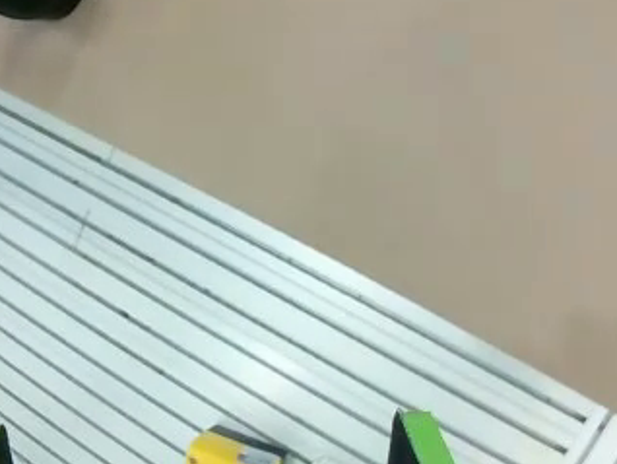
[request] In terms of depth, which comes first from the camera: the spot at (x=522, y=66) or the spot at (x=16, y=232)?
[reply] the spot at (x=522, y=66)
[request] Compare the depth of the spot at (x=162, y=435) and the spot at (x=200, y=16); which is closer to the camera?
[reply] the spot at (x=200, y=16)
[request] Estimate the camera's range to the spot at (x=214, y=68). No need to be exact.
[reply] I'd estimate 442 mm.
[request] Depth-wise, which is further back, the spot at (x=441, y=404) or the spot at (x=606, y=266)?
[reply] The spot at (x=441, y=404), I'd say.
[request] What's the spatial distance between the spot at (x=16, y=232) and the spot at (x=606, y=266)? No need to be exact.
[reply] I'd say 539 mm.
